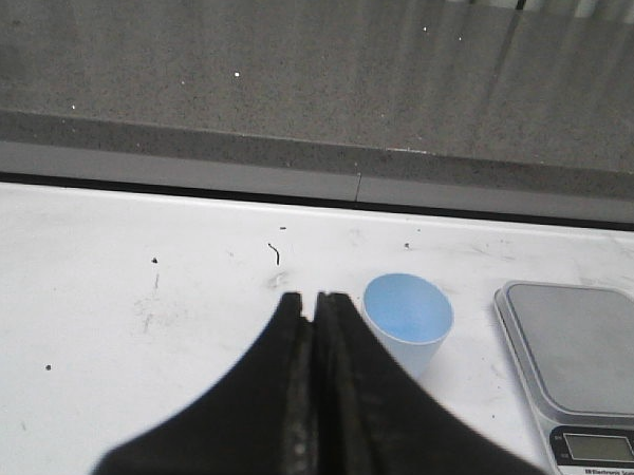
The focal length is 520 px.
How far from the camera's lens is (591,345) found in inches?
18.75

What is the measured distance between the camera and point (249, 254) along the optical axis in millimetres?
568

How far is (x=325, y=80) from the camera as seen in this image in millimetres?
708

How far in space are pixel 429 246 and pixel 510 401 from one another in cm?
20.3

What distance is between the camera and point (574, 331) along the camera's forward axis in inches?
19.14

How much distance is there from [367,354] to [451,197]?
58.5 centimetres

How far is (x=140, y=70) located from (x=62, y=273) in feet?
0.949

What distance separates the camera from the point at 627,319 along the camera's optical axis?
50.9cm

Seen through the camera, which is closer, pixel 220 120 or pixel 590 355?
pixel 590 355

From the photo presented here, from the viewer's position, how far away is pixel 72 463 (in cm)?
38.4

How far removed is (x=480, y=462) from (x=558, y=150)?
2.137ft

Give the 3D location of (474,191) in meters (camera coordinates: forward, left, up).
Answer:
(0.643, -0.197, 0.057)

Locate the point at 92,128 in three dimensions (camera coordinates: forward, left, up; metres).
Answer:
(0.567, 0.245, 0.120)

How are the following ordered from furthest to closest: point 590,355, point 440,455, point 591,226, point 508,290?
point 591,226 > point 508,290 > point 590,355 > point 440,455

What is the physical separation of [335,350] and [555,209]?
0.644 m

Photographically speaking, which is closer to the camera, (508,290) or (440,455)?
(440,455)

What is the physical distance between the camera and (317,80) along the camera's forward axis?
0.705m

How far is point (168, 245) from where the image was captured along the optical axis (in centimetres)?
56.4

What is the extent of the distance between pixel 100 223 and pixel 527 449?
474 mm

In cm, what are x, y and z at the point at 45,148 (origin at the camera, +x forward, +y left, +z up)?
(58.6, 30.5, 10.1)

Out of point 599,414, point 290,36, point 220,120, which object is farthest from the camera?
point 290,36

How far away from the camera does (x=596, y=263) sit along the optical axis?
0.627m

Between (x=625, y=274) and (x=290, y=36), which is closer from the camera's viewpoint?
(x=625, y=274)
